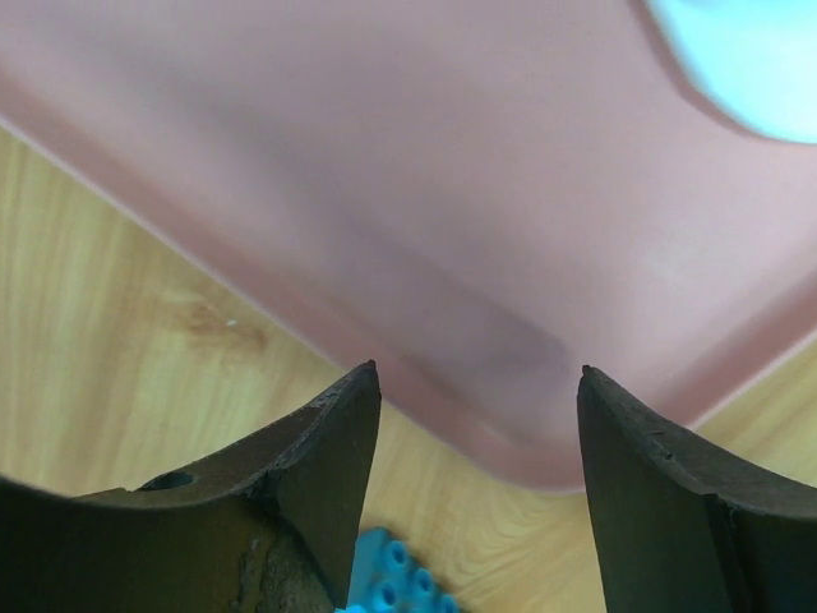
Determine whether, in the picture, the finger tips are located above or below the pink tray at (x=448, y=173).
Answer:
Below.
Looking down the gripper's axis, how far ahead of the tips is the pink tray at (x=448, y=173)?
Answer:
3.6 centimeters.
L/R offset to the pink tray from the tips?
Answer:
Left by 0.8 centimeters.
